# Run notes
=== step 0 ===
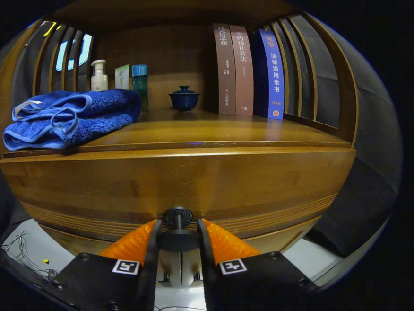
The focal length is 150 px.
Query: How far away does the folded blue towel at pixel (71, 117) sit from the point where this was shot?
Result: 9.7 cm
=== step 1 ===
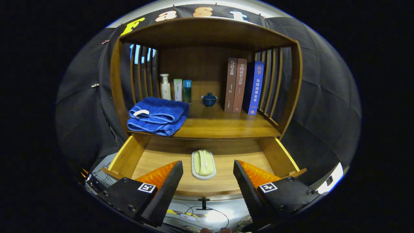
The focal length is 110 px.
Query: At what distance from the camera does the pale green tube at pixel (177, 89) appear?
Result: 46.0 cm
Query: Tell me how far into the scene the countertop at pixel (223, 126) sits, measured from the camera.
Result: 34.9 cm
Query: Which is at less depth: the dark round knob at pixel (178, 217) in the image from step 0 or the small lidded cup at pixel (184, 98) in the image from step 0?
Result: the dark round knob
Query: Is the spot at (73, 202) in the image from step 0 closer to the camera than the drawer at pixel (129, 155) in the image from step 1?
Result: yes
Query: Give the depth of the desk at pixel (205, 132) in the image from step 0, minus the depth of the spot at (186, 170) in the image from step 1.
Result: -14.7 cm
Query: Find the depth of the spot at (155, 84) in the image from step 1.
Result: 47.7 cm
